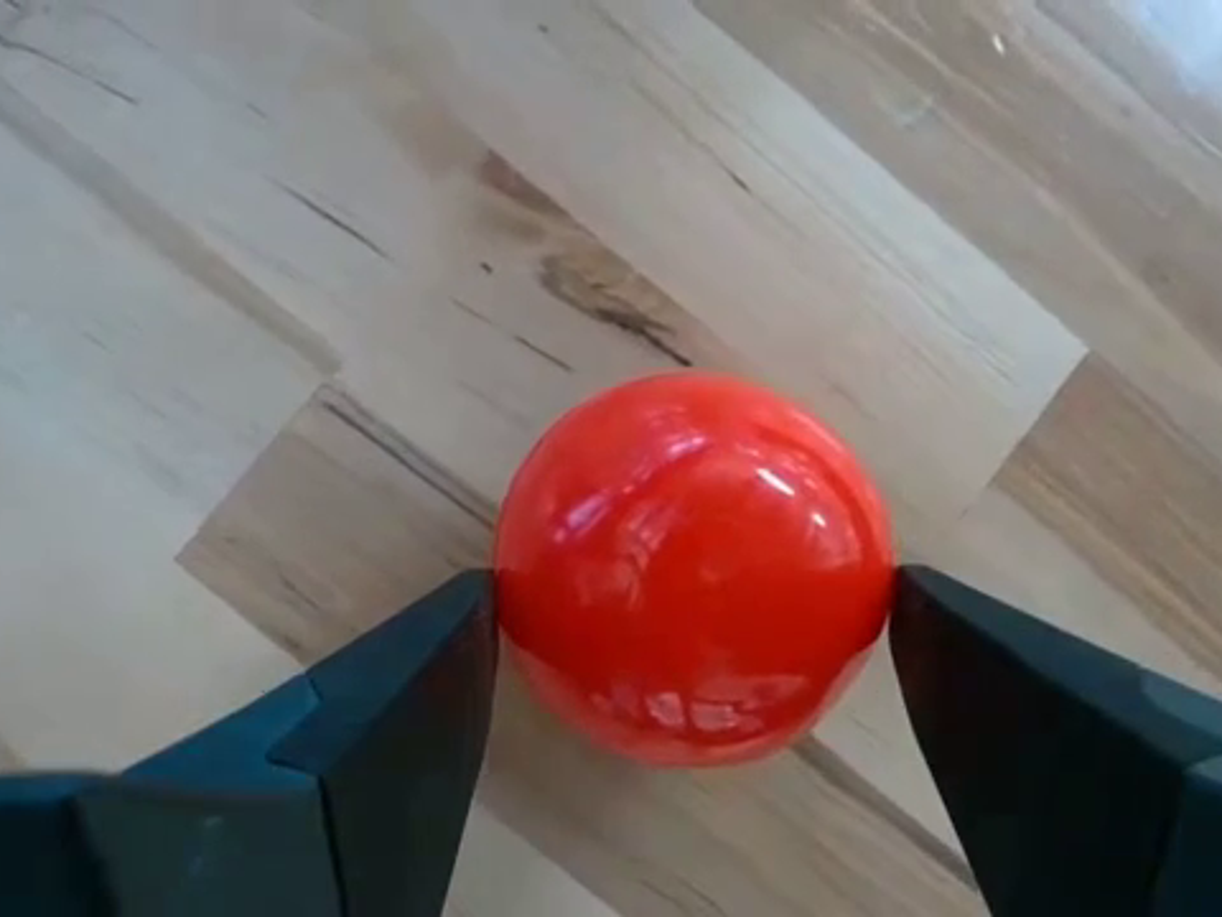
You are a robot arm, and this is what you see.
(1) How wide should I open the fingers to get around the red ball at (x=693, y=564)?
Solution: 0.051 metres
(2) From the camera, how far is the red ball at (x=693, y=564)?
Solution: 0.100 metres
